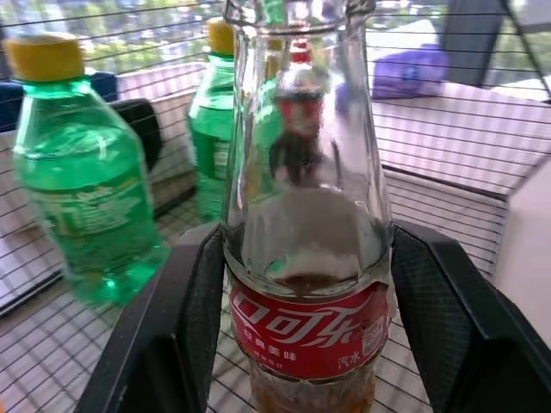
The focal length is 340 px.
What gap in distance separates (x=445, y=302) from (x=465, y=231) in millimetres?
242

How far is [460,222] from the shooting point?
28.6 centimetres

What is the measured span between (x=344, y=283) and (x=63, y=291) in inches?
9.19

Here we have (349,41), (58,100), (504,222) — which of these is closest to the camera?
(349,41)

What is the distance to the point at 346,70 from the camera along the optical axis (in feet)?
0.24

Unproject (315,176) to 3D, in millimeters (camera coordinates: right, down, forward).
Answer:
(9, -7, 78)

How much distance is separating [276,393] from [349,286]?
0.142 ft

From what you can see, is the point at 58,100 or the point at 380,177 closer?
the point at 380,177

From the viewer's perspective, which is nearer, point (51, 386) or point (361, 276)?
point (361, 276)

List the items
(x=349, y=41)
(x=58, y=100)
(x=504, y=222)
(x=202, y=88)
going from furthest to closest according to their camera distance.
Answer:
(x=504, y=222)
(x=202, y=88)
(x=58, y=100)
(x=349, y=41)

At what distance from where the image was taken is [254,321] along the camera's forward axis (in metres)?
0.09

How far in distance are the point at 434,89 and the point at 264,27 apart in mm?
531

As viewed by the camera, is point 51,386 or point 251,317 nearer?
point 251,317

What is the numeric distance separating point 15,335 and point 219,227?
0.666ft

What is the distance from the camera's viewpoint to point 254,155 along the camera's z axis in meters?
0.08

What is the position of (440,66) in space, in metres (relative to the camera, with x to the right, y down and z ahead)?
(0.243, -0.212, 0.505)

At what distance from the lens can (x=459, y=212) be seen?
29.7 centimetres

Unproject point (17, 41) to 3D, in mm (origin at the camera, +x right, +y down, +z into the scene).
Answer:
(-114, -73, 148)

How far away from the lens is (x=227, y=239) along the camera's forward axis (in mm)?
88

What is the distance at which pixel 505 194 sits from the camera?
12.22 inches

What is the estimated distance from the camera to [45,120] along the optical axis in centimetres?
16.0

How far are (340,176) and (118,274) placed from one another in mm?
170

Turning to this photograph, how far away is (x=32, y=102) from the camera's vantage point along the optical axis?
15.9cm
